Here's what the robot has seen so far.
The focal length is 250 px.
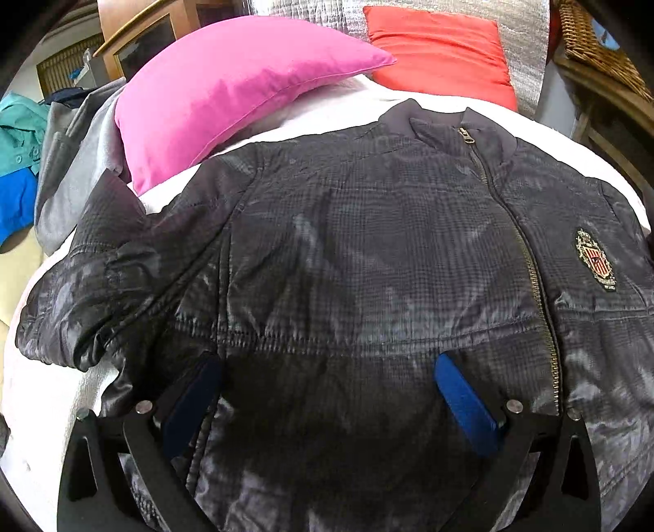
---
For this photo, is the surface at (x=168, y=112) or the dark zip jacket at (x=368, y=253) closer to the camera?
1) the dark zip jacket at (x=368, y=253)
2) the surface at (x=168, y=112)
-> 1
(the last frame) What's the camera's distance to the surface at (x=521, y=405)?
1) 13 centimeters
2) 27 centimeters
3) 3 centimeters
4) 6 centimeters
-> 4
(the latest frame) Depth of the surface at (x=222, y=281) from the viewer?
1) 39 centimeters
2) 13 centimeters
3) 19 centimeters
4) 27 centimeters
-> 2
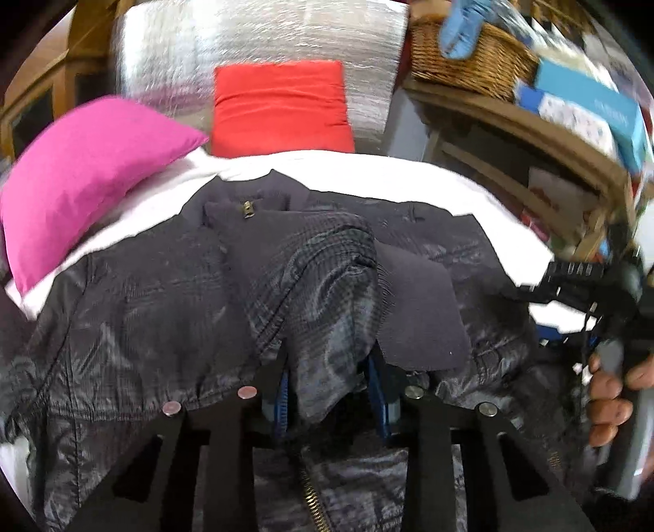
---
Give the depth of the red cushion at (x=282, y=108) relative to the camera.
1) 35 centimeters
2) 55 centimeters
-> 2
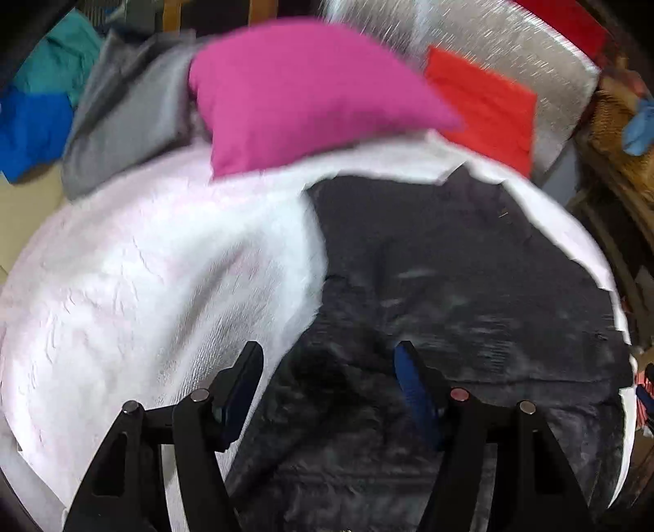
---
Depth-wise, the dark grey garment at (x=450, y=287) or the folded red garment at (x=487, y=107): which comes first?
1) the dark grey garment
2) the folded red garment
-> 1
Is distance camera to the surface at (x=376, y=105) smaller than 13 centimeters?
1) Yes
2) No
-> 2
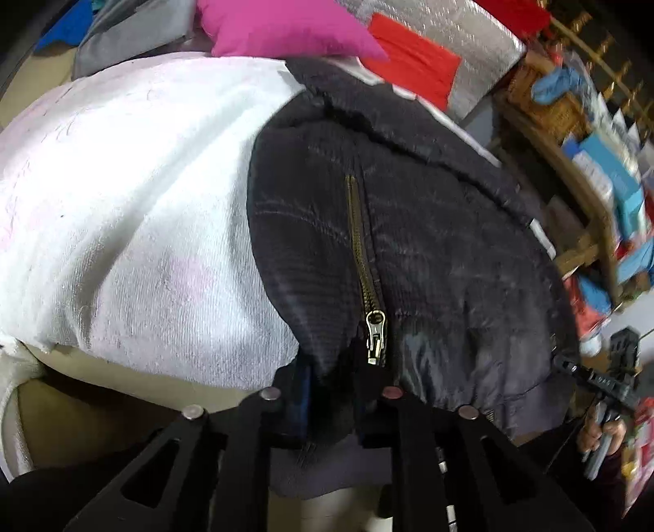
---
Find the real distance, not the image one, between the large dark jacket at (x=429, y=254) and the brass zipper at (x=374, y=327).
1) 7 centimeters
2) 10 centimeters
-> 2
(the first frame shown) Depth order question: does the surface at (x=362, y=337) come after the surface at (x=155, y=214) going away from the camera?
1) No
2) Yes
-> 1
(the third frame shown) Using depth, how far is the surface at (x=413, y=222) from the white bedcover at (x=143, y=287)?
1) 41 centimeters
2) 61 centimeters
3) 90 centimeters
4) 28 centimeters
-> 4
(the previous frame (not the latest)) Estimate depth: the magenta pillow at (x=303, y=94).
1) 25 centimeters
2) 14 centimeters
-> 1
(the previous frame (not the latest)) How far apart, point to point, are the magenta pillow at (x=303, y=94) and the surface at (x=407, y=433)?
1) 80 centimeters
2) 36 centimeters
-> 2
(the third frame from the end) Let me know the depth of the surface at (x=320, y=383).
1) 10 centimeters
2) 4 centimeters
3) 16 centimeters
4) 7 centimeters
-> 1
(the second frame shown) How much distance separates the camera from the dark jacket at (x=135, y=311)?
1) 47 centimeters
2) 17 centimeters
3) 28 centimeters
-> 2
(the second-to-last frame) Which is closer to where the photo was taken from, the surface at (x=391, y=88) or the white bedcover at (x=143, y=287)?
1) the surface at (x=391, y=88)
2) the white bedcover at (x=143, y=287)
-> 2
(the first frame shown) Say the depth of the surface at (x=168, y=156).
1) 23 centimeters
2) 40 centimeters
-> 1
